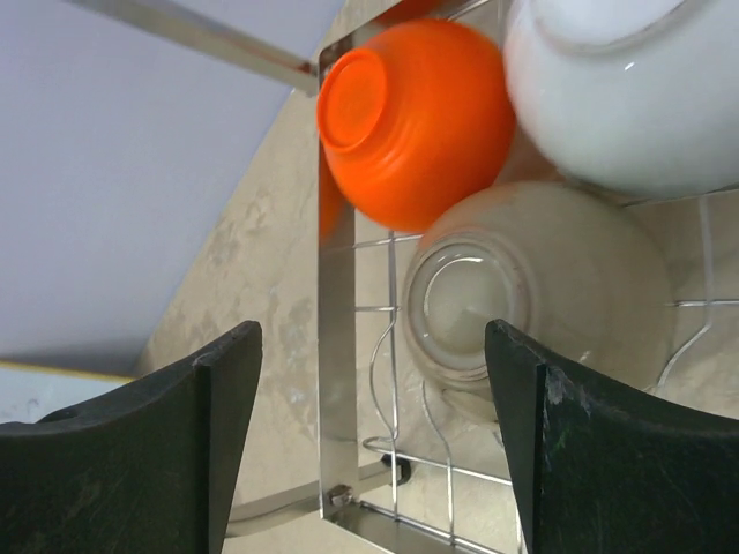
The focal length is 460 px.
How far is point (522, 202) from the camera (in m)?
0.164
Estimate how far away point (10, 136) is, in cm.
37.8
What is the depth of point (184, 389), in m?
0.091
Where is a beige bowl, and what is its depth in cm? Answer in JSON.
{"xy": [531, 290], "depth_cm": 14.7}
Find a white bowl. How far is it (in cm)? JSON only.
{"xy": [624, 81], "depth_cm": 13.2}
